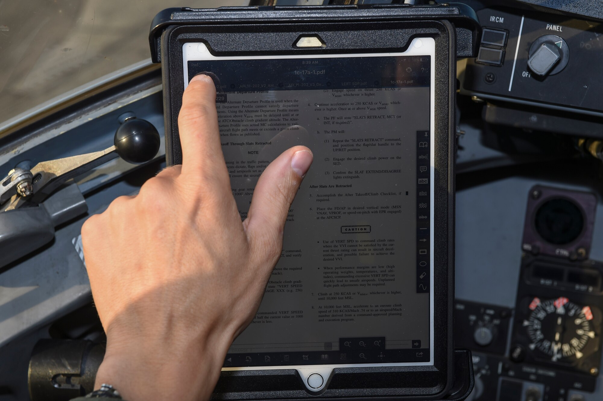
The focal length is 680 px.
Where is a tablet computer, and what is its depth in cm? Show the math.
Pixel: (346, 197)
Edges: (298, 10), (373, 396)
Size in the image = sqrt((373 - 298)**2 + (396 - 10)**2) = 393 px
Physical size ~ 23.7 cm
Depth = focal length * physical size / size in the image = 680 * 23.7 / 393 = 41.0 cm
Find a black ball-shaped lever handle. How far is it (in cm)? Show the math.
Pixel: (137, 141)
Edges: (123, 122), (150, 159)
Size in the image = sqrt((150 - 123)**2 + (159 - 122)**2) = 46 px
Physical size ~ 3.1 cm
Depth = focal length * physical size / size in the image = 680 * 3.1 / 46 = 45.8 cm
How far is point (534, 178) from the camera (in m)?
0.609
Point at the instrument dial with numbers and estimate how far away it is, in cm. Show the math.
Pixel: (559, 328)
Edges: (528, 317), (591, 339)
Size in the image = sqrt((591 - 528)**2 + (339 - 317)**2) = 67 px
Physical size ~ 5.8 cm
Depth = focal length * physical size / size in the image = 680 * 5.8 / 67 = 58.9 cm
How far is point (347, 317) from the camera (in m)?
0.418
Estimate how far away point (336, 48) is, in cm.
40.0
